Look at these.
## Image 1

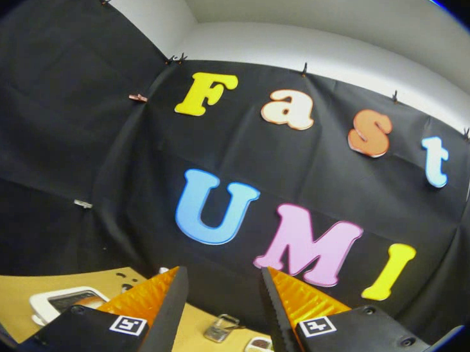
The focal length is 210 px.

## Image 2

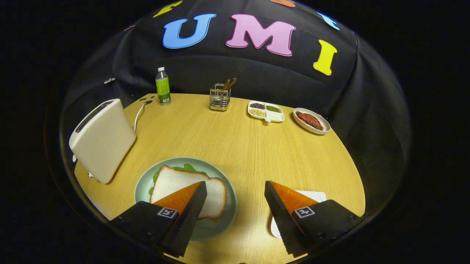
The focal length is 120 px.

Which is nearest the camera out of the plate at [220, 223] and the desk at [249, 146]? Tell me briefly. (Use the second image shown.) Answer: The nearer one is the plate.
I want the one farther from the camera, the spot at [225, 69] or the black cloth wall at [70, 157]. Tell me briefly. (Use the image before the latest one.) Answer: The spot at [225, 69], I'd say.
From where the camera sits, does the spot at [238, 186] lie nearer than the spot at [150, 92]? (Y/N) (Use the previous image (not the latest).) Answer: Y.
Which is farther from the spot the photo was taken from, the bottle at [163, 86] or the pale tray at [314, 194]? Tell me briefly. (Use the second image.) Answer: The bottle is further away.
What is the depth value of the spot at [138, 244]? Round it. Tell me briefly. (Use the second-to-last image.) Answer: 84 cm, roughly.
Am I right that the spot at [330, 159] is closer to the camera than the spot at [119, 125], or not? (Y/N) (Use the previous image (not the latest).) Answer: Y.
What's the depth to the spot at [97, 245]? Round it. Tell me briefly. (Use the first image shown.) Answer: It's 87 cm away.
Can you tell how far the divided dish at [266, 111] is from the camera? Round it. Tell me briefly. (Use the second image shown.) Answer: The camera is 47 cm from the divided dish at [266, 111].
